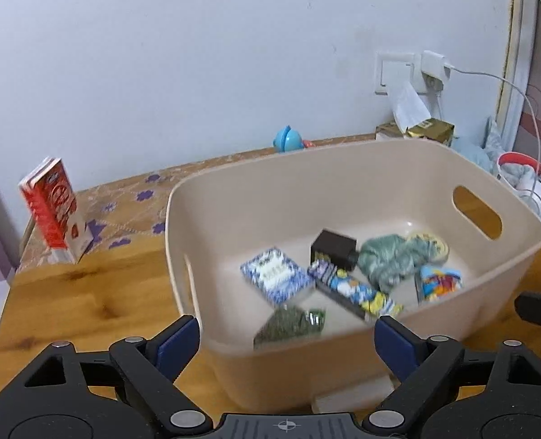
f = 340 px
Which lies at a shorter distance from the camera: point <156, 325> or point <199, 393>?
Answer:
point <199, 393>
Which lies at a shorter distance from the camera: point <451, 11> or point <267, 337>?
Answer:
point <267, 337>
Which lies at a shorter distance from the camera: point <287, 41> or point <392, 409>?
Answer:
point <392, 409>
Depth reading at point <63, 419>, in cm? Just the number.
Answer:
5.1
